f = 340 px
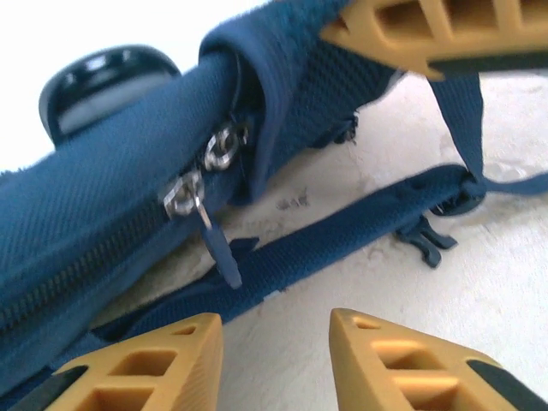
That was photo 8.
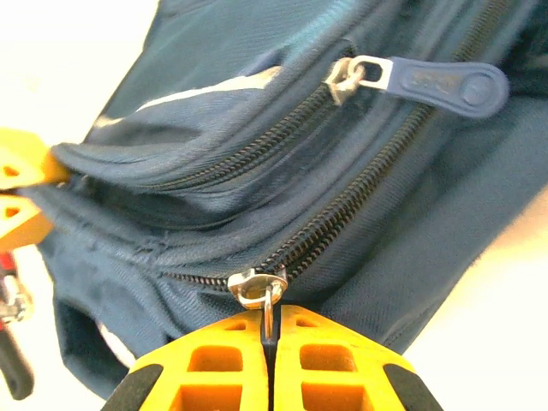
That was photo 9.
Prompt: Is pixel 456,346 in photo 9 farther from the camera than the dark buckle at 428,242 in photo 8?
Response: No.

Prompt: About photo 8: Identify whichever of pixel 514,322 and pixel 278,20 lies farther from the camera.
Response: Pixel 514,322.

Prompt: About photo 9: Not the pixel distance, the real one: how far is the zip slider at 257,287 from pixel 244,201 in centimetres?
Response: Approximately 2.4 cm.

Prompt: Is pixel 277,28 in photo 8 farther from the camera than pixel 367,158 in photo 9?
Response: No.

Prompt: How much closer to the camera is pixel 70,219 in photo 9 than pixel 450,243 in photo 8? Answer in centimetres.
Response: 13.0 cm.

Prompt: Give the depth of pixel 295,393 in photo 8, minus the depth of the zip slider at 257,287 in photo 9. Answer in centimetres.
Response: 11.7 cm.

